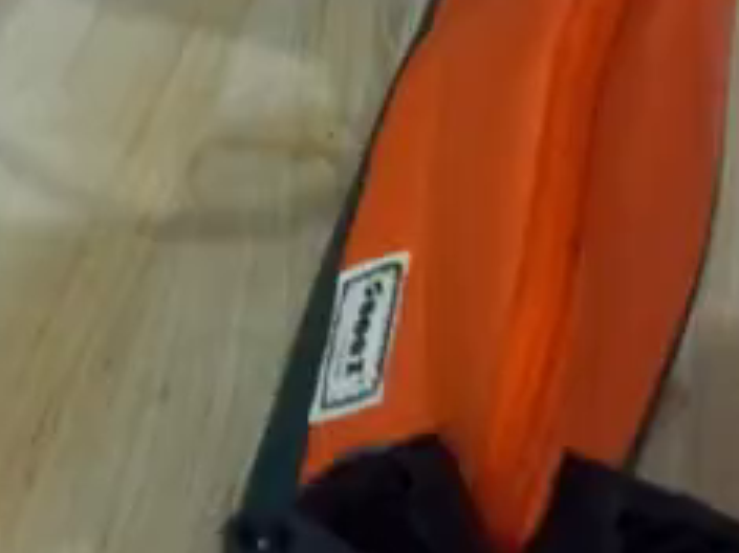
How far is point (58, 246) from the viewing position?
29.7cm

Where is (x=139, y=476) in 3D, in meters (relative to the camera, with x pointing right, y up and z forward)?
(-0.054, -0.047, 0.263)

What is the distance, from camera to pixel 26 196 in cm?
30.5

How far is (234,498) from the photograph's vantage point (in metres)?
0.26

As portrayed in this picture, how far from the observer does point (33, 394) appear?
0.27m

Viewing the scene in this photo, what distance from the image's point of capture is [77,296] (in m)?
0.29

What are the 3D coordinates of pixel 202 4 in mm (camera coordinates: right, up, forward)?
(-52, 82, 354)

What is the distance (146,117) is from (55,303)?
67 millimetres

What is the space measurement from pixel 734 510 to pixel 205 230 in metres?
0.15

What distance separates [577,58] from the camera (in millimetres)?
217

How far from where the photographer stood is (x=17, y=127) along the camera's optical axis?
0.32 metres

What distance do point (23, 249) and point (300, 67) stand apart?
0.10 m

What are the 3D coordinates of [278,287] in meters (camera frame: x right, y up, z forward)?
(-0.024, -0.003, 0.299)

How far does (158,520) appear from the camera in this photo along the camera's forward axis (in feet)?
0.84

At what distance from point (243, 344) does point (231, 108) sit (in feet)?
0.26

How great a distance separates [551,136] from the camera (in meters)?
0.21
